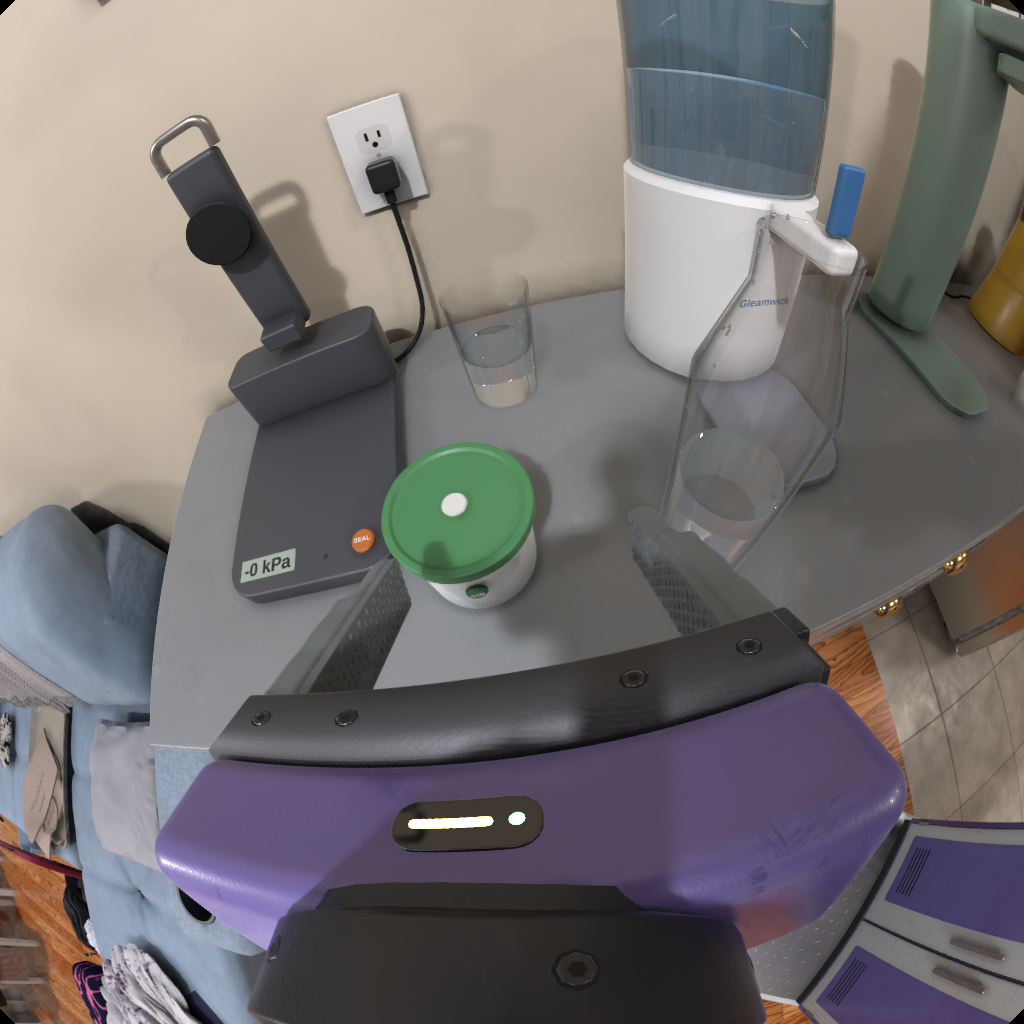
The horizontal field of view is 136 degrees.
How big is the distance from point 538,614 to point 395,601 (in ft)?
0.450

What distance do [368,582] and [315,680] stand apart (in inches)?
2.49

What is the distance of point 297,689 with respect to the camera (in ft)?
0.314

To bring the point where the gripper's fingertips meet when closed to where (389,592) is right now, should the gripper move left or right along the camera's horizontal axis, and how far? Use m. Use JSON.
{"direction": "left", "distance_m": 0.051}

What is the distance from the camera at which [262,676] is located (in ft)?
0.952

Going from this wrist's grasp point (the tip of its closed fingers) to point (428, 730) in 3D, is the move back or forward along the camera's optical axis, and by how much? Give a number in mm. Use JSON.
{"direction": "back", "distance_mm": 123}

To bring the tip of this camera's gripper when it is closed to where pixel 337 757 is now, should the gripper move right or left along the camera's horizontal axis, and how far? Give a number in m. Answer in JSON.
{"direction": "left", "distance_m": 0.030}

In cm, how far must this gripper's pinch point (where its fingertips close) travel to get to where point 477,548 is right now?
5.6

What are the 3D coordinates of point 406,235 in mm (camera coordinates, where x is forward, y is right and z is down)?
(360, -105, -276)

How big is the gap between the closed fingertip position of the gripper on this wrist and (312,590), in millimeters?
211

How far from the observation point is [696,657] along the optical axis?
2.52 inches

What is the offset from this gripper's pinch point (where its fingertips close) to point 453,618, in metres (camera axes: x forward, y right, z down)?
(0.111, -0.043, 0.054)

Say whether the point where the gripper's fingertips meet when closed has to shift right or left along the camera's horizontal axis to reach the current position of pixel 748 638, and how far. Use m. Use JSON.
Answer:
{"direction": "right", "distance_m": 0.039}

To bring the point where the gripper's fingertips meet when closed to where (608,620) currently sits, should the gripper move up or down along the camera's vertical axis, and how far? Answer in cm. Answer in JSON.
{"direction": "down", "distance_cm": 5.2}

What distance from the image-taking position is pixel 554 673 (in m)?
0.070

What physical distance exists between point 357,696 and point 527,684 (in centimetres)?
3.3

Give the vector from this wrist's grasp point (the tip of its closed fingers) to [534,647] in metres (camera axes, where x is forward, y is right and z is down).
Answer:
(0.092, 0.013, 0.069)

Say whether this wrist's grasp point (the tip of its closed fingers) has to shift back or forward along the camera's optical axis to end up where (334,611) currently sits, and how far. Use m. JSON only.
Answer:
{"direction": "back", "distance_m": 0.044}

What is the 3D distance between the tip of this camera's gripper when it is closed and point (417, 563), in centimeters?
7.5

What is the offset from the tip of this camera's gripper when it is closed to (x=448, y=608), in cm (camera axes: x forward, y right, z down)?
(11.5, -4.7, 4.8)
